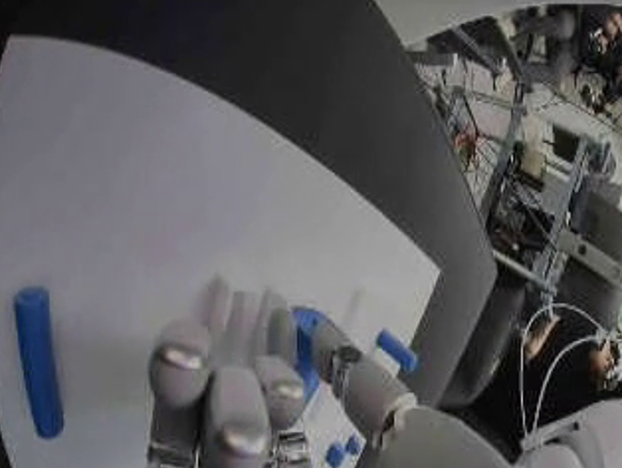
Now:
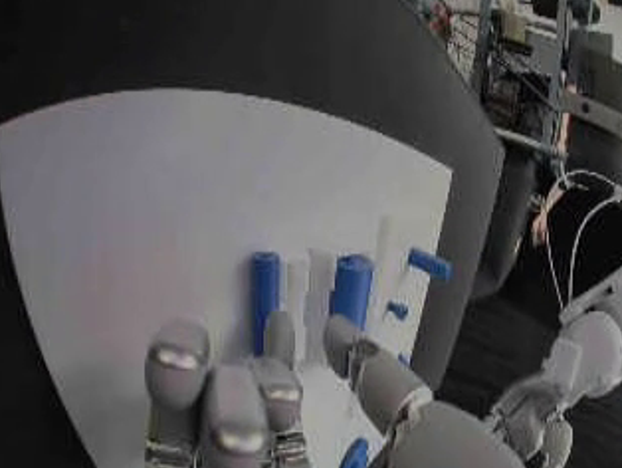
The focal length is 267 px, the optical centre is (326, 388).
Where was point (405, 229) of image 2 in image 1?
[379, 309]
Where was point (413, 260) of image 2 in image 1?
[381, 343]
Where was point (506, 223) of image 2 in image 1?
[487, 341]
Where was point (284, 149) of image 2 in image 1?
[270, 184]
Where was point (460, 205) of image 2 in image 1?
[443, 307]
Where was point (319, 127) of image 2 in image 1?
[312, 177]
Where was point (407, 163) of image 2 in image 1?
[395, 246]
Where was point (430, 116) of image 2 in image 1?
[429, 210]
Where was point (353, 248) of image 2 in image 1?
[320, 308]
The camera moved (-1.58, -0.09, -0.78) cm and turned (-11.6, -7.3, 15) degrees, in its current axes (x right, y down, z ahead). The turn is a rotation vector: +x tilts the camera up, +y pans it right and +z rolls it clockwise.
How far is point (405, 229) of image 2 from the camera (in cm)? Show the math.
In image 1: (379, 309)
Lens distortion: too large to triangulate
Estimated depth ≈ 22.0 cm
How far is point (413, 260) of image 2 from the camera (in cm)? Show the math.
In image 1: (381, 343)
Lens distortion: too large to triangulate
Estimated depth ≈ 23.9 cm
